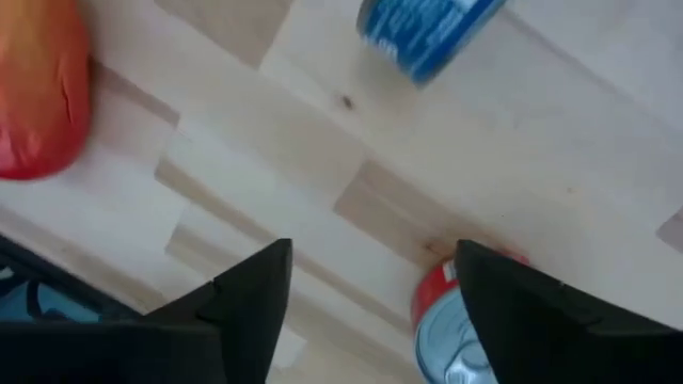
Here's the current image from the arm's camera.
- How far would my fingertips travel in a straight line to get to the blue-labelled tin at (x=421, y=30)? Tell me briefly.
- Distance from the claw tips to the blue-labelled tin at (x=421, y=30) is estimated at 0.069 m.
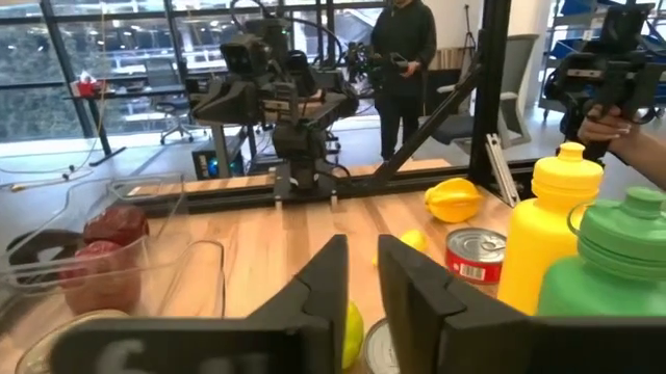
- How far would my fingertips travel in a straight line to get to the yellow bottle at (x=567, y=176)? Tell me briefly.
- Distance from the claw tips to the yellow bottle at (x=567, y=176) is estimated at 0.231 m.
